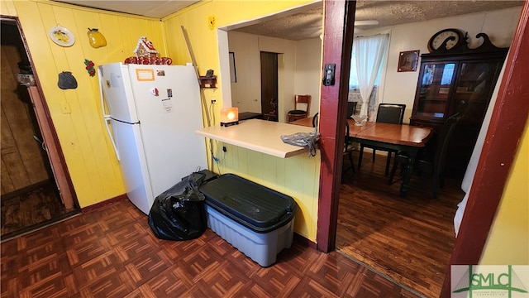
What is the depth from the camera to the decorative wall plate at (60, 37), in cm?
198.7
